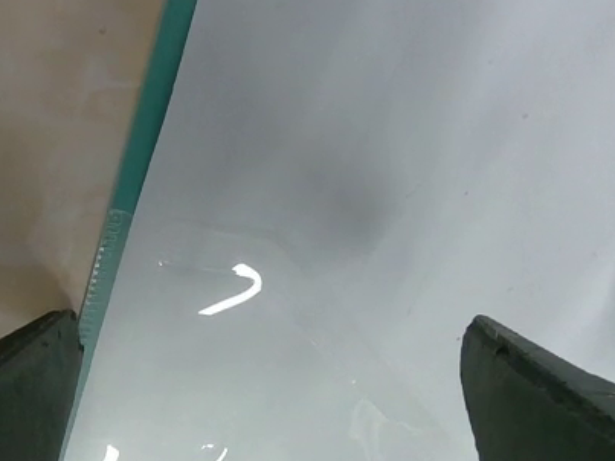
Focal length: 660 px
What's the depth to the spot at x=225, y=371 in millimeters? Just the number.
171

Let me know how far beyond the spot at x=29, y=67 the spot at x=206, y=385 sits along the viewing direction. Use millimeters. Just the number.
50

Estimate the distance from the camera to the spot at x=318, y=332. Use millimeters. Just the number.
177

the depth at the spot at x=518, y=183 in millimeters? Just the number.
181

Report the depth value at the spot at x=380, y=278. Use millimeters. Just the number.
177

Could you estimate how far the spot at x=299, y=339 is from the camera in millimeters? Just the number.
175

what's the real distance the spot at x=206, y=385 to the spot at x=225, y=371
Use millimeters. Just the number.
6

